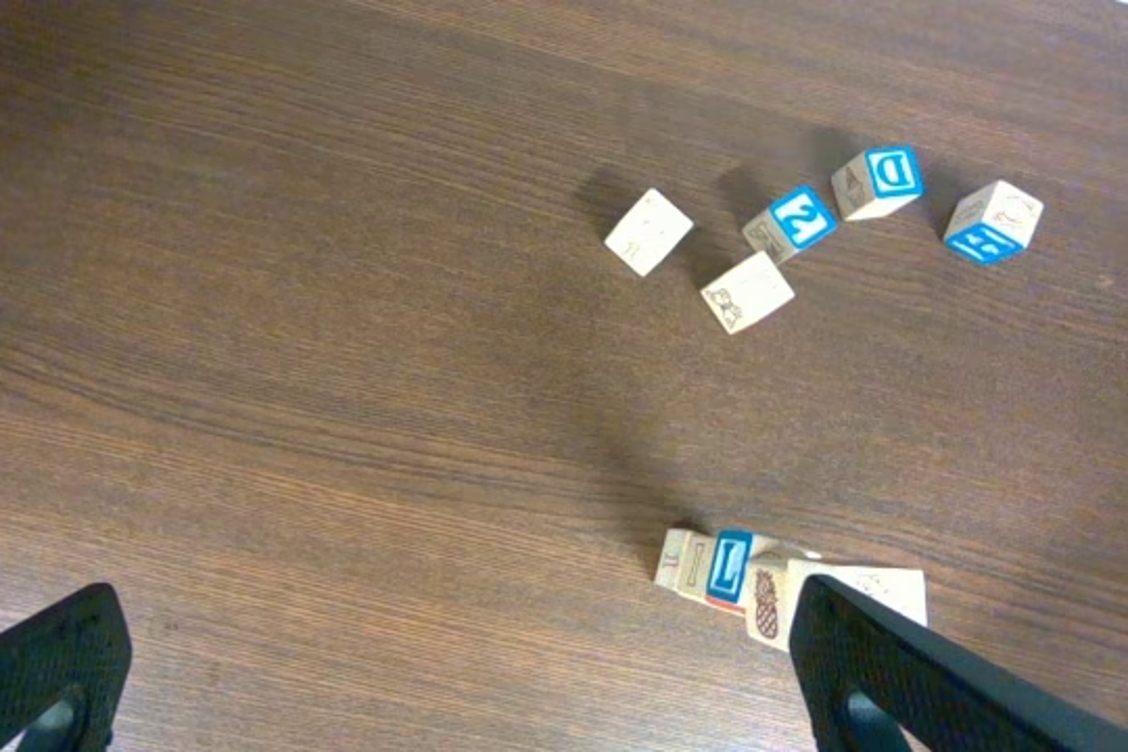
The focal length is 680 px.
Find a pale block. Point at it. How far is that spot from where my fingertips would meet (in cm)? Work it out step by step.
Where the fingertips would meet: pixel (458, 618), depth ≈ 9.5 cm
Pale block: pixel (656, 226), depth ≈ 36.5 cm
Forward = object depth − fingertip depth = 36.5 − 9.5 = 27.0 cm
Right of the fingertips ≈ 10.4 cm
Down from the fingertips ≈ -11.5 cm
Distance = √(forward² + right² + down²) = √(27.0² + 10.4² + (-11.5)²) = 31.1 cm
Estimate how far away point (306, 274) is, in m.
0.376
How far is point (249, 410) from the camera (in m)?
0.359
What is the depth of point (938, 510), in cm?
38.2
